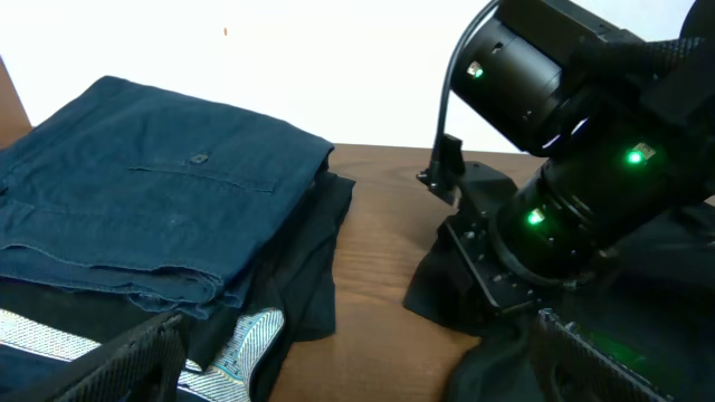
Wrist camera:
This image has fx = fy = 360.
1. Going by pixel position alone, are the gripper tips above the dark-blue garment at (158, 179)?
no
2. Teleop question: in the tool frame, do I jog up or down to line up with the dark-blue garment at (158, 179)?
down
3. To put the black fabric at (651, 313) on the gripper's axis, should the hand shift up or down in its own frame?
down
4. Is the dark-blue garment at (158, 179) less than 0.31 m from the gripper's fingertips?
yes
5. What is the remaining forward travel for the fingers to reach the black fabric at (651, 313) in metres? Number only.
0.174
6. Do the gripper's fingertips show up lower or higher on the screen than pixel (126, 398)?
higher
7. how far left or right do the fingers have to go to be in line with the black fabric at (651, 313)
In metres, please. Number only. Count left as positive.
-0.261
